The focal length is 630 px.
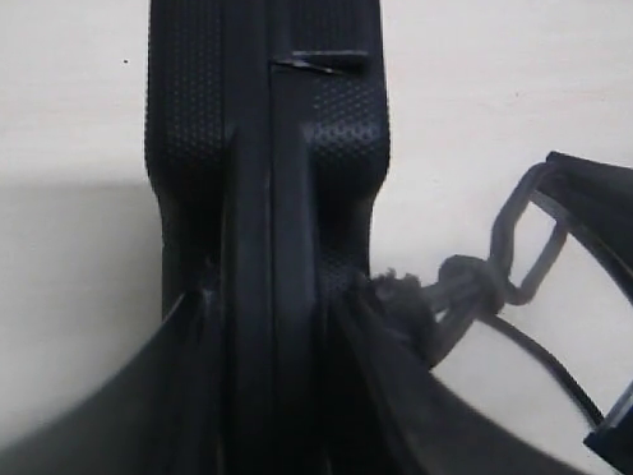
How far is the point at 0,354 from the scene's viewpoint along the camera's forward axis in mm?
279

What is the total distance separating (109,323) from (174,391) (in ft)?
0.78

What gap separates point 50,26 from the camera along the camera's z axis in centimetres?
33.8

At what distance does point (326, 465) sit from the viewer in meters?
0.11

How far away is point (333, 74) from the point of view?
12.3 centimetres

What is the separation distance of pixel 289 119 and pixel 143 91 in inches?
10.19

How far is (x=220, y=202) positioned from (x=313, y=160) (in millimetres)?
20

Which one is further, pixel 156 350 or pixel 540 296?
pixel 540 296

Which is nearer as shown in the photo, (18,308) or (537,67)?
(18,308)

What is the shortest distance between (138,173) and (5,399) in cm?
12.7

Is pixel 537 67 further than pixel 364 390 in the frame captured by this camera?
Yes

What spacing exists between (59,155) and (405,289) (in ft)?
0.69

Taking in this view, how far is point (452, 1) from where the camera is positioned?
491 millimetres

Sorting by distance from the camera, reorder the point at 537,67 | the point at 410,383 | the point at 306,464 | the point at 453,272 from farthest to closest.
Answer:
1. the point at 537,67
2. the point at 453,272
3. the point at 306,464
4. the point at 410,383

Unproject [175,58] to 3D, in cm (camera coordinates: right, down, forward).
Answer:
(-2.7, -3.4, 11.6)

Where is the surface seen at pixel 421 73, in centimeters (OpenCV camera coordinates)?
(7.5, -11.8, 45.1)

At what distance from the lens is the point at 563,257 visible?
1.472 feet

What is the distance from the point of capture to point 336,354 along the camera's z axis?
0.10 meters

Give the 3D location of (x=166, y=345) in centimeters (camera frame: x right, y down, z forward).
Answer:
(-2.2, 1.6, 9.2)

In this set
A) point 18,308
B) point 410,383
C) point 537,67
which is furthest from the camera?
point 537,67

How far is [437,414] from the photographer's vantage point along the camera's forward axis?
0.253ft

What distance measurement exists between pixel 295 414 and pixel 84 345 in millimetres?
218

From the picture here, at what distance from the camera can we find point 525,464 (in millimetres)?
66
